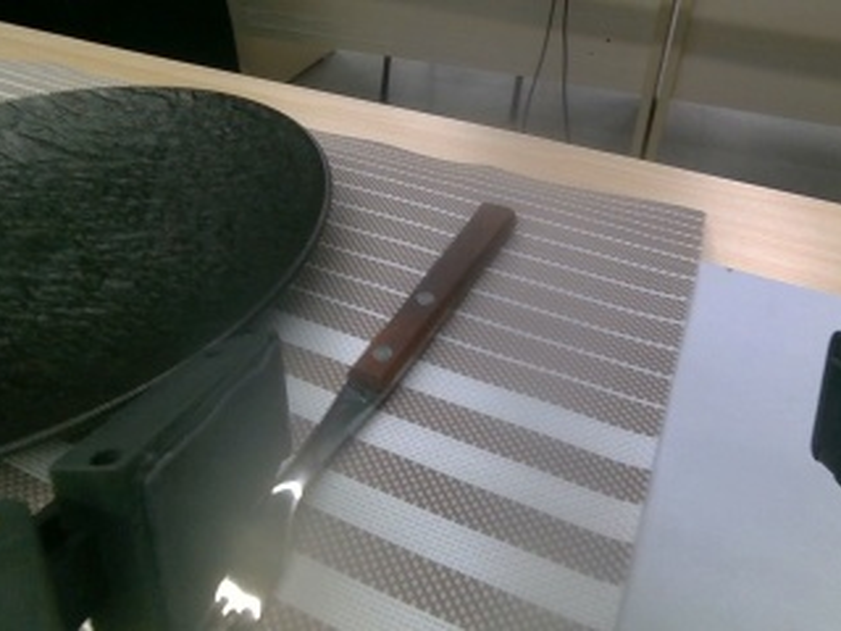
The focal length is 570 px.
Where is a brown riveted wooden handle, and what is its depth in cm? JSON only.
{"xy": [400, 343], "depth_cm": 18.1}
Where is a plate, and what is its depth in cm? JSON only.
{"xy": [137, 195], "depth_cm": 23.2}
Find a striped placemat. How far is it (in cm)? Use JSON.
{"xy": [474, 511], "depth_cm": 14.9}
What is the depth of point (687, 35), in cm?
118.8
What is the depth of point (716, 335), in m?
0.196
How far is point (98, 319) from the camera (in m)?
0.182
